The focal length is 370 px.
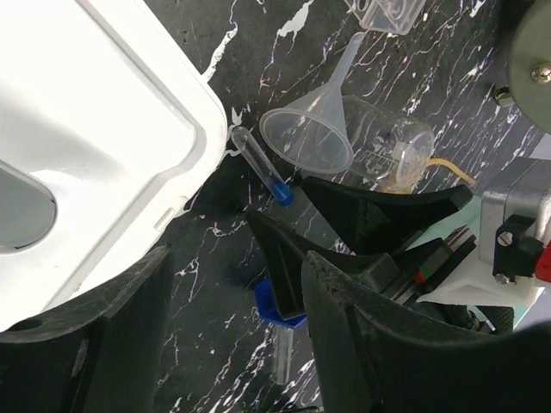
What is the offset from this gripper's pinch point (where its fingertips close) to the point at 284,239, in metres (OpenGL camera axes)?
(0.022, -0.002, -0.094)

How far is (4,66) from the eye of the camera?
130mm

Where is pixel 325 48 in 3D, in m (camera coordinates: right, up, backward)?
(0.034, 0.109, -0.262)

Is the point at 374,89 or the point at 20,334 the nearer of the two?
the point at 20,334

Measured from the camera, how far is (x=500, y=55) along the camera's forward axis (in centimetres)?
47.2

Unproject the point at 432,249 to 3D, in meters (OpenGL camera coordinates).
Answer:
(0.082, -0.022, -0.202)

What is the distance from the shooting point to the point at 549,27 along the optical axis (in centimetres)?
38.8

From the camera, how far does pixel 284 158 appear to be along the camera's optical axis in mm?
275

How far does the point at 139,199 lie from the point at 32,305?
77 mm

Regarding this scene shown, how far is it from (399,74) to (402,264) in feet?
0.67

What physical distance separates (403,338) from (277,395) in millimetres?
478

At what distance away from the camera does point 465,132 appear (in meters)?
0.51

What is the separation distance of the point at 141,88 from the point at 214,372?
0.28m

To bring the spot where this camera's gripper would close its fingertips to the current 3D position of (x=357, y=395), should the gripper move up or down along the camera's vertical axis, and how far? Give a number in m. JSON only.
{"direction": "down", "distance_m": 0.021}

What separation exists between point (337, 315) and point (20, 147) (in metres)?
0.14

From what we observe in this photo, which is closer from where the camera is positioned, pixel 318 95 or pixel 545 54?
pixel 318 95

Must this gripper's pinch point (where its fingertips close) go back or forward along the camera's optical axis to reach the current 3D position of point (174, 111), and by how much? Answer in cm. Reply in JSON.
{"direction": "forward", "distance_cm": 4.4}

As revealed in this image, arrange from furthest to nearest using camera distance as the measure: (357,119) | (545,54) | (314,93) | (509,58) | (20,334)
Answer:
(509,58)
(545,54)
(357,119)
(314,93)
(20,334)

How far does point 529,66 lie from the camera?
16.92 inches

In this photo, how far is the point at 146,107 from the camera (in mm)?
179

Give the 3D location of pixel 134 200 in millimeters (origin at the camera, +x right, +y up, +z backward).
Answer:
(-77, 3, -196)

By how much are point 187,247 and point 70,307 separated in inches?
6.76

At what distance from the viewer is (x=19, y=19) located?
5.05 inches

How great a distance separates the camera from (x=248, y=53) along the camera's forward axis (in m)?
0.22

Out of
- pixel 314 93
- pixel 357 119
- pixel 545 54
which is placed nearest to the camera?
pixel 314 93

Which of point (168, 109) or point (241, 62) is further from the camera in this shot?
point (241, 62)

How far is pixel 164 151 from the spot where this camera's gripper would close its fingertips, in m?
0.08
